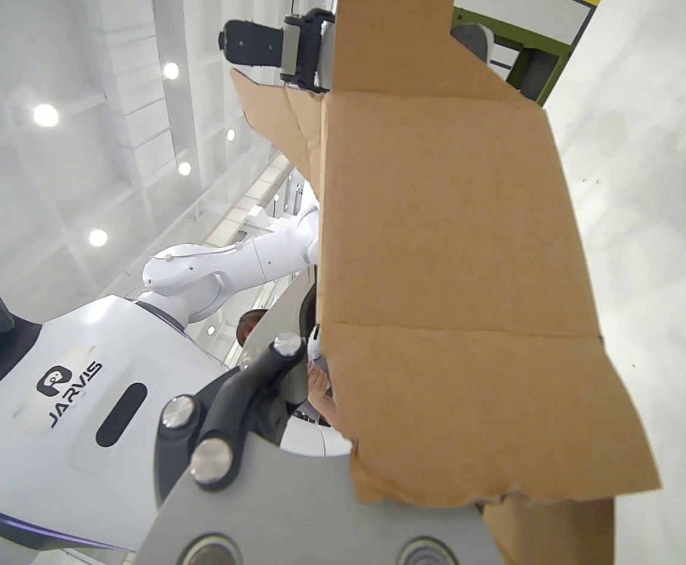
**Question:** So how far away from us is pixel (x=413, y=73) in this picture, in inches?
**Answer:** 3.2 in.

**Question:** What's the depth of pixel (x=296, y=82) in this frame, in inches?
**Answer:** 7.2 in.

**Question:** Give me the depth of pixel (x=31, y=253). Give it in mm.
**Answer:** 3123 mm.

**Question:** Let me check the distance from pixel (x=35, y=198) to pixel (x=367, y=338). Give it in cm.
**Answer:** 493.1 cm.

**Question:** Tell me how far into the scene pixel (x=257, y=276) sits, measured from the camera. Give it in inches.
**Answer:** 20.2 in.

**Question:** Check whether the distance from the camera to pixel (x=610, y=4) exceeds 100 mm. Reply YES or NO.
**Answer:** YES.

